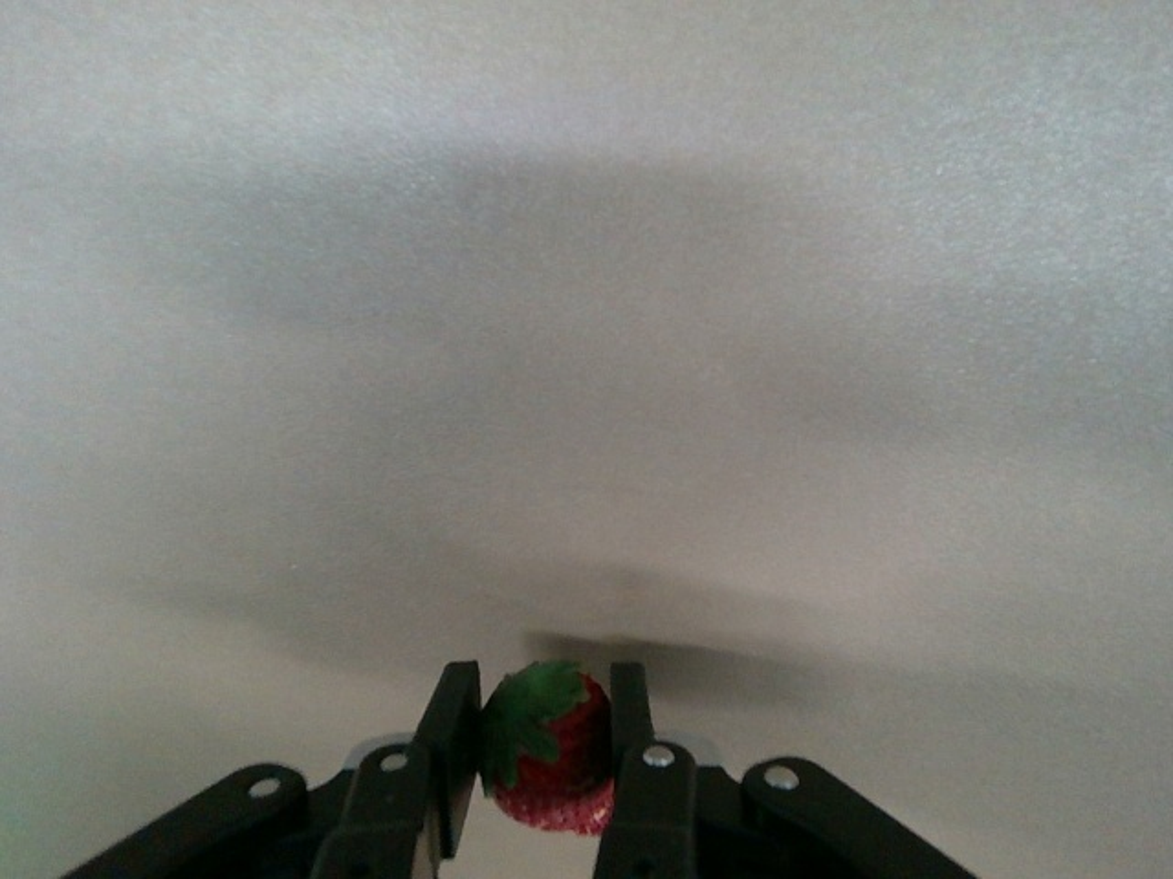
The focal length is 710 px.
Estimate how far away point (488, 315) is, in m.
0.151
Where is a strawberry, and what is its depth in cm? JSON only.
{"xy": [547, 715], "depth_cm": 13.8}
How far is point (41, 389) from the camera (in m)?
0.184
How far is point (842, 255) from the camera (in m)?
0.133
